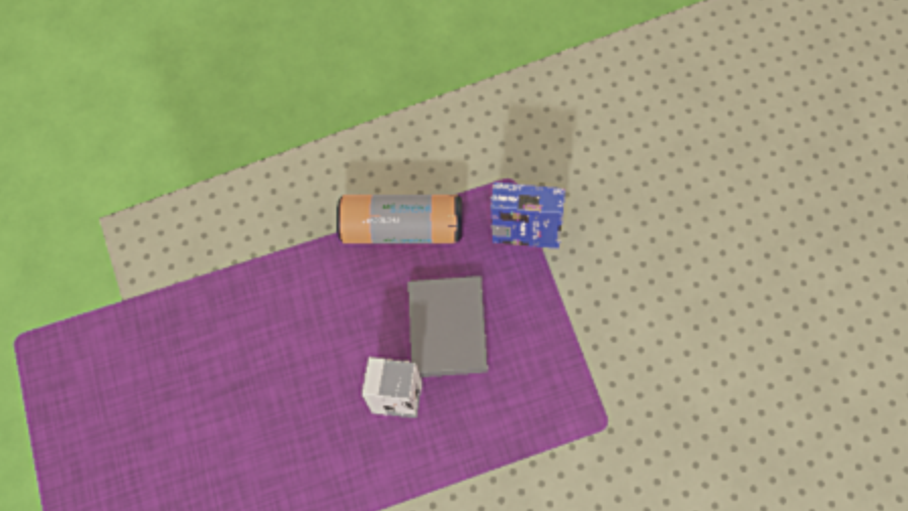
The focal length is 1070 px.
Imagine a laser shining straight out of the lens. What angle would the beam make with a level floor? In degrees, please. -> 69
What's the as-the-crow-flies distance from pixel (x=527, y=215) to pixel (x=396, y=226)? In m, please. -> 0.15
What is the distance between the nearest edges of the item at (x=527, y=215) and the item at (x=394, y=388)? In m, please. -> 0.17
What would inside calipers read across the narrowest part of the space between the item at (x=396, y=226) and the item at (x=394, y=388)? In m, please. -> 0.14
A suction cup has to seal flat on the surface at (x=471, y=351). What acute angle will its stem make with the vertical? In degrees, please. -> 0
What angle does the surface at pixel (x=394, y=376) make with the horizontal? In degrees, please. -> 0
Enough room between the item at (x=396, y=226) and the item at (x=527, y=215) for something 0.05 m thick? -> no
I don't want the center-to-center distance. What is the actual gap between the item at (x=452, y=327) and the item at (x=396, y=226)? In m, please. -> 0.04
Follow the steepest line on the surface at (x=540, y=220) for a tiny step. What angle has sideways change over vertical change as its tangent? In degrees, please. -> 2
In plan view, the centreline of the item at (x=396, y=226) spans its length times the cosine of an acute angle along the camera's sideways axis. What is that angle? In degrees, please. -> 1
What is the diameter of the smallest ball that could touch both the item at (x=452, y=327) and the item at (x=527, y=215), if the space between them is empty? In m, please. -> 0.05
